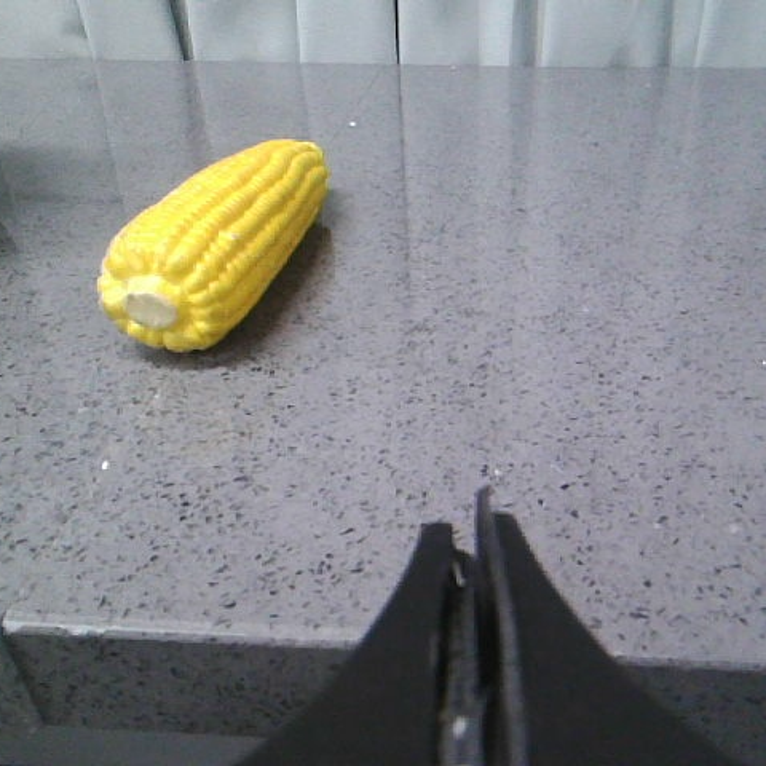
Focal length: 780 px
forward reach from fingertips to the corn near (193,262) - 0.164 meters
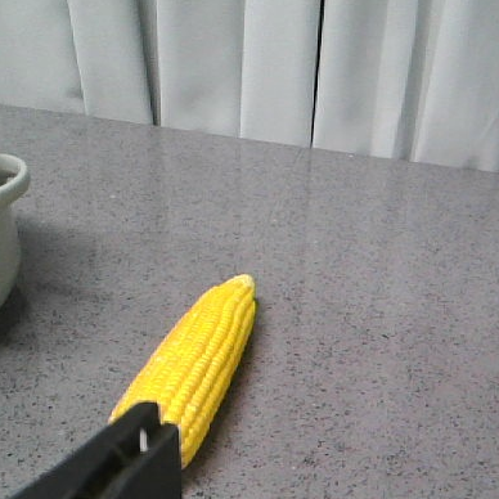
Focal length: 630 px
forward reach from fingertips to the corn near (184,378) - 0.215 meters
